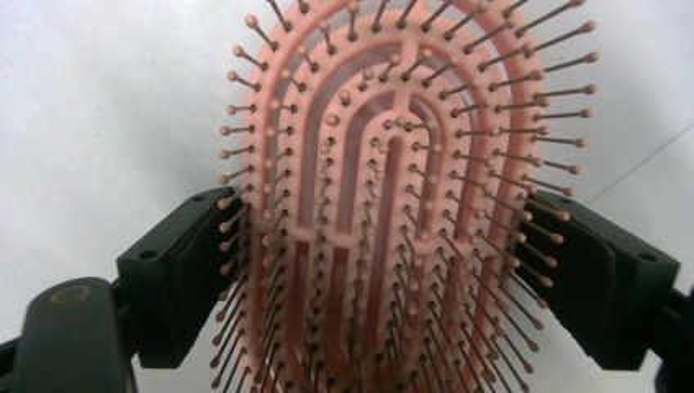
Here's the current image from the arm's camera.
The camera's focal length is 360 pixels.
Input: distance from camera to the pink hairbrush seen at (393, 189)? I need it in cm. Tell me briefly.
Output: The pink hairbrush seen at (393, 189) sits 8 cm from the camera.
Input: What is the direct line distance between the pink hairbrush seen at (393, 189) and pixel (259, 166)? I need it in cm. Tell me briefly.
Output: Pixel (259, 166) lies at a distance from the pink hairbrush seen at (393, 189) of about 3 cm.
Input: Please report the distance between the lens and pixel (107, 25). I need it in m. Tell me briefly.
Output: In camera coordinates, pixel (107, 25) has a depth of 0.09 m.
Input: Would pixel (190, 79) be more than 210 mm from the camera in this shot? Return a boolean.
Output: False
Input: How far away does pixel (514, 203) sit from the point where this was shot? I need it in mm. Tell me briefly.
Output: Measured from the camera, pixel (514, 203) is 79 mm away.
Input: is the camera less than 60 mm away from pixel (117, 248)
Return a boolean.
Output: False
